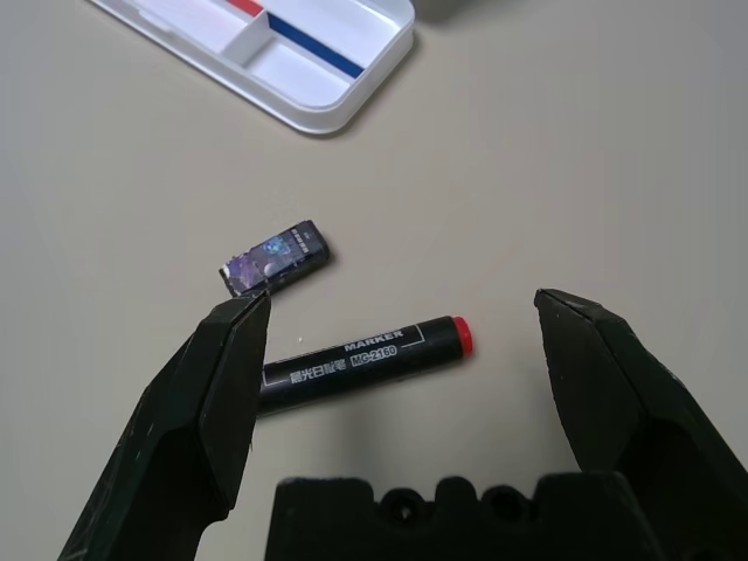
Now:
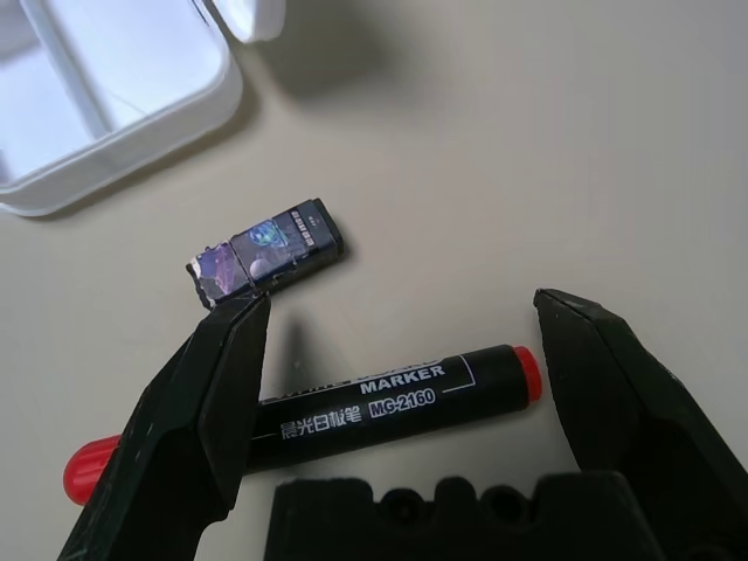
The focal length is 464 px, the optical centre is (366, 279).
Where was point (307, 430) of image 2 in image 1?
[309, 377]
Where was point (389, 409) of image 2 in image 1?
[365, 360]
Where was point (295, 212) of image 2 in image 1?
[294, 229]
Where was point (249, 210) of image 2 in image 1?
[261, 231]
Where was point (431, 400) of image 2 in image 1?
[394, 353]
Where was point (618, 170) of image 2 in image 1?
[523, 191]
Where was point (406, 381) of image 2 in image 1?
[376, 342]
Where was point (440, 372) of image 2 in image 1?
[400, 334]
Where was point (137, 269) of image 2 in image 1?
[182, 274]
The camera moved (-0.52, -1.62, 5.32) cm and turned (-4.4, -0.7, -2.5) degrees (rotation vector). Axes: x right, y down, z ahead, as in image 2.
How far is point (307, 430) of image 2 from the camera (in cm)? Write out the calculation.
In image 1: (309, 377)
Lens distortion: small
With the camera's turn undone = (309, 377) rotated by (4.4, 0.7, 2.5) degrees = (312, 338)
Disparity in y = 338 − 430 = -92 px
Pixels from centre = 338 − 279 = 59 px
Depth = (focal length × move down − pixels from centre × move ahead) ÷ disparity = (464 × (-1.62) − 59 × 5.32) ÷ (-92) = (-751.68 − 313.88) ÷ (-92) = -1065.56 ÷ (-92) = 11.6 cm
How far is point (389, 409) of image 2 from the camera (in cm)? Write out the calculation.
In image 1: (365, 360)
Lens distortion: small
With the camera's turn undone = (365, 360) rotated by (4.4, 0.7, 2.5) degrees = (368, 324)
Disparity in y = 324 − 409 = -85 px
Pixels from centre = 324 − 279 = 45 px
Depth = (focal length × move down − pixels from centre × move ahead) ÷ disparity = (464 × (-1.62) − 45 × 5.32) ÷ (-85) = (-751.68 − 239.4) ÷ (-85) = -991.08 ÷ (-85) = 11.7 cm
